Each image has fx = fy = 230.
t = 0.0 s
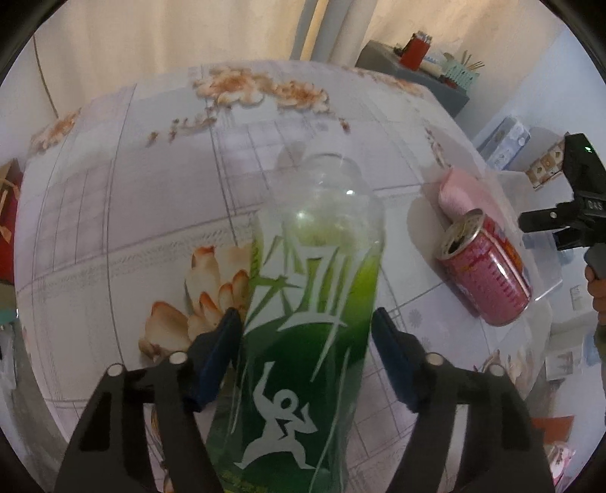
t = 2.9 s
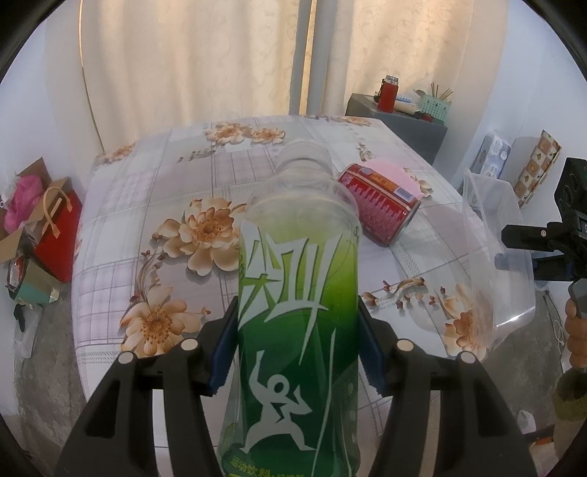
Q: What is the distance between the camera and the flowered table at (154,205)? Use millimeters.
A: 265
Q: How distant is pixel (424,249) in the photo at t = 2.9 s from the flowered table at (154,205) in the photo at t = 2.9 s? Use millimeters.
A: 362
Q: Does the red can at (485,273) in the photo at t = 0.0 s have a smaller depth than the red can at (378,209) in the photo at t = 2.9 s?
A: yes
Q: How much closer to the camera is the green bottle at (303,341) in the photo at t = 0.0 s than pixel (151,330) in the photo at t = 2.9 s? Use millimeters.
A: 89
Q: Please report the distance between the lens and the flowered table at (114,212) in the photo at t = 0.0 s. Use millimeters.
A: 133
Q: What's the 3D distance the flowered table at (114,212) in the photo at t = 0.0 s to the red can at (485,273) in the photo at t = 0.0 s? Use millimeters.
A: 284
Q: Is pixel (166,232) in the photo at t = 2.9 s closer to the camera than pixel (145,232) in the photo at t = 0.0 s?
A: no
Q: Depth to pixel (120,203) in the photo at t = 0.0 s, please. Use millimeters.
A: 137
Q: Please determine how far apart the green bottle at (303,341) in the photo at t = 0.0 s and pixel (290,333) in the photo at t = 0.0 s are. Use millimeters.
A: 6
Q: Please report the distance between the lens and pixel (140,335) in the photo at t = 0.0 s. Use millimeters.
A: 112
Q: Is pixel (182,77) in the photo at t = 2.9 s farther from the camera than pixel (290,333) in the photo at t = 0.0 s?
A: yes
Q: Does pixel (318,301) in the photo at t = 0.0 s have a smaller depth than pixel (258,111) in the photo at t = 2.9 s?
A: yes
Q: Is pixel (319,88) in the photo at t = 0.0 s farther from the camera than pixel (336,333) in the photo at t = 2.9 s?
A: yes
